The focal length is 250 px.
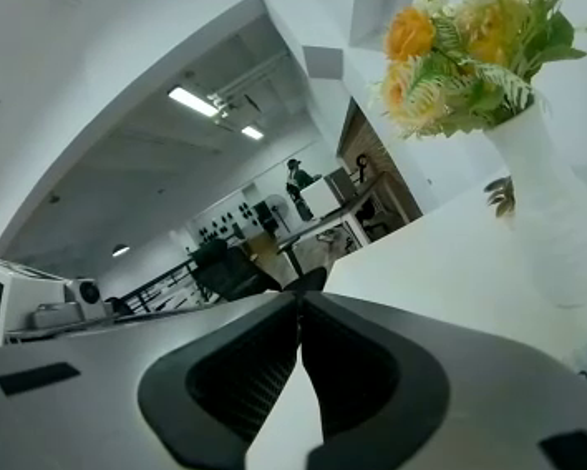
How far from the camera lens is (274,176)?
4.25 m

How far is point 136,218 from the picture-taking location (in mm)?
4557

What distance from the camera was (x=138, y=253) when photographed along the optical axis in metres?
4.67

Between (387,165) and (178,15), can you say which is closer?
(178,15)

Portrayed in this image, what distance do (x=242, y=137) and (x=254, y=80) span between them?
3.875 ft

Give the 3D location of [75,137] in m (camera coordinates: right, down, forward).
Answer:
(-1.558, -0.589, 1.356)

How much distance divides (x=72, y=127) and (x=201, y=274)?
143.0 cm

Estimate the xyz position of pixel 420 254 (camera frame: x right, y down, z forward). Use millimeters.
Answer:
(266, 51, 506)

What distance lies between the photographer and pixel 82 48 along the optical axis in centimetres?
122.3

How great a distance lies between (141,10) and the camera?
1.07 metres

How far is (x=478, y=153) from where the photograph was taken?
79.7cm

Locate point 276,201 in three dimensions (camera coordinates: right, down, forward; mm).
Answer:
(-307, -567, 4337)

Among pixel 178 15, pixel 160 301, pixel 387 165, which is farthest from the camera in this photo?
pixel 160 301

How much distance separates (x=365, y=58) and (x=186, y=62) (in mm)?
1155

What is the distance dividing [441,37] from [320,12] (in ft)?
3.90

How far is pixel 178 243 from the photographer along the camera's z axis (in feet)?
14.53

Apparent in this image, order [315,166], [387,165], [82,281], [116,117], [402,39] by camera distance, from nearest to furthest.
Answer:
[402,39] < [82,281] < [116,117] < [387,165] < [315,166]

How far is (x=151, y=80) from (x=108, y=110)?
0.37 meters

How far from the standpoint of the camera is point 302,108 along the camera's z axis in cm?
386.6

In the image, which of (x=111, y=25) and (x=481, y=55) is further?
(x=111, y=25)

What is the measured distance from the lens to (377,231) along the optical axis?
10.404ft

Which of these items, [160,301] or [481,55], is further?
[160,301]

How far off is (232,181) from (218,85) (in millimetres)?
1705
